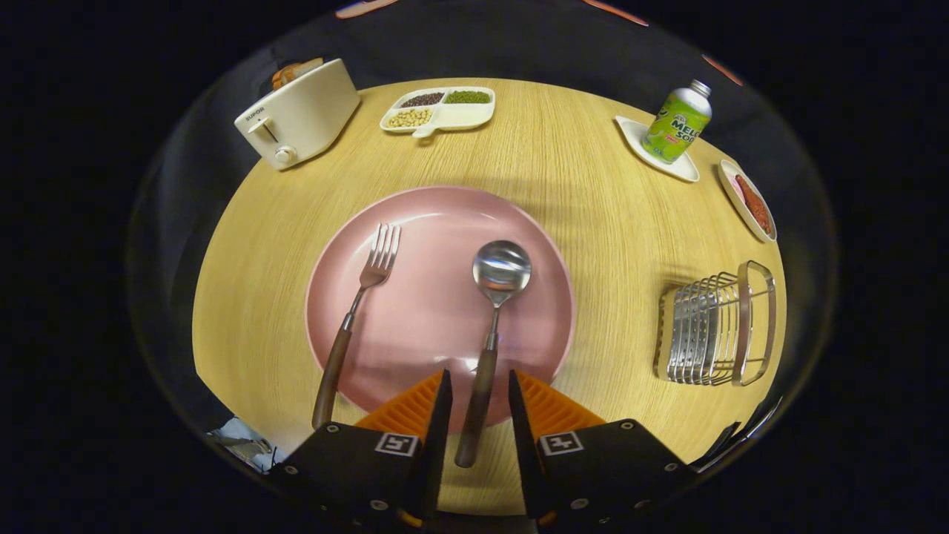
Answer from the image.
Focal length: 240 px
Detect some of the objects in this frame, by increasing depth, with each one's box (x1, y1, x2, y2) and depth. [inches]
pink plate: [305, 186, 575, 433]; 7.2 in
fork with wooden handle: [311, 223, 400, 430]; 7.5 in
white divided dish: [380, 86, 496, 138]; 10.1 in

